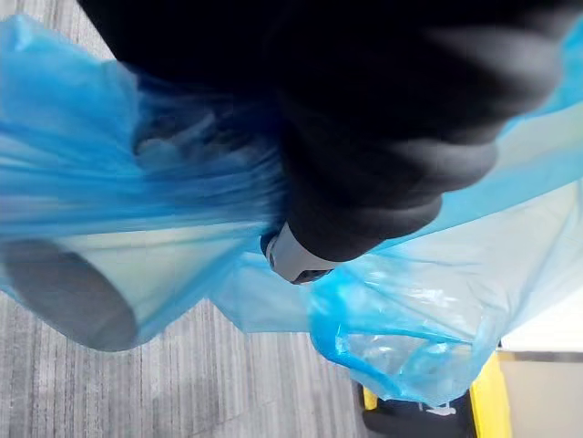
nearer the camera? the spot at (154, 85) or the spot at (359, 399)
Reply in plain English. Going with the spot at (154, 85).
Am I right that the spot at (142, 388) is closer to the camera than the spot at (151, 236), or not? no
I'm checking: the pale cup @ (73, 284) further than 0.2 m from the camera? no
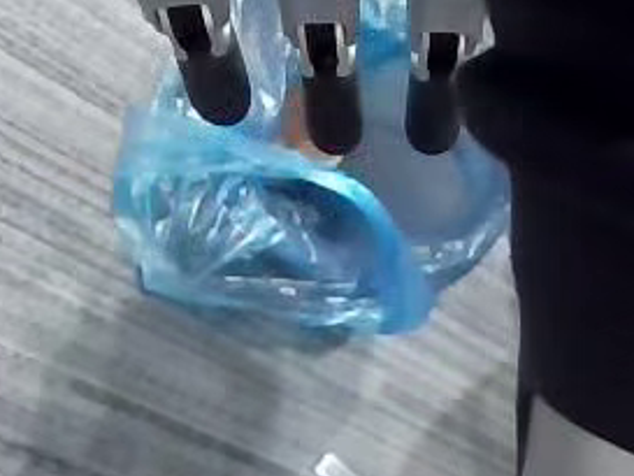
nearer the camera? the spot at (556, 289) or the spot at (87, 91)
Reply in plain English. Going with the spot at (556, 289).
Am I right that the spot at (542, 458) is closer to the camera than the spot at (314, 22), or not? yes
I'm checking: the spot at (542, 217) further than 0.05 m from the camera? yes
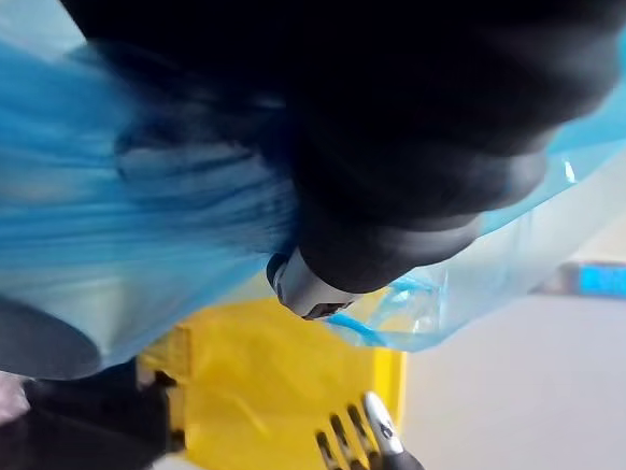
nearer the camera? the spot at (440, 465) or the spot at (176, 100)
Reply in plain English. Going with the spot at (176, 100).
Am I right that the spot at (36, 267) is closer to the camera than the spot at (569, 425), or not? yes
I'm checking: the spot at (176, 321) further than 0.2 m from the camera? no
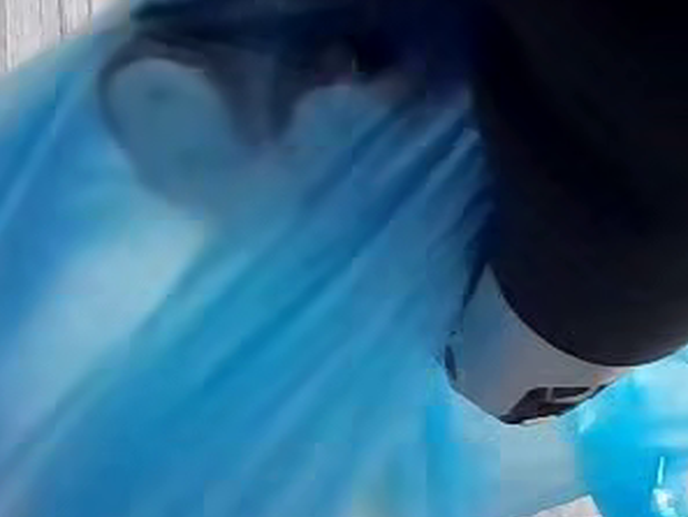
nearer the camera? the spot at (492, 168) or the blue bag @ (179, 467)
Reply in plain English. Going with the spot at (492, 168).
Am I right that the spot at (137, 337) is closer to the camera than the spot at (337, 35), or not? no
I'm checking: the spot at (40, 504) further than 0.08 m from the camera? yes
